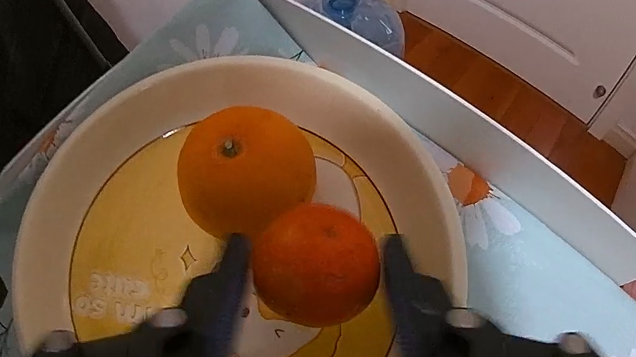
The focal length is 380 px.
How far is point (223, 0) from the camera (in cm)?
19.8
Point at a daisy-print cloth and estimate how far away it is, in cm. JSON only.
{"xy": [528, 279], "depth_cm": 14.8}
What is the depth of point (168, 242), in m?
0.170
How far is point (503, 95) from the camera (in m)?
1.096
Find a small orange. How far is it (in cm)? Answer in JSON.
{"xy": [316, 263], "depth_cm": 9.4}
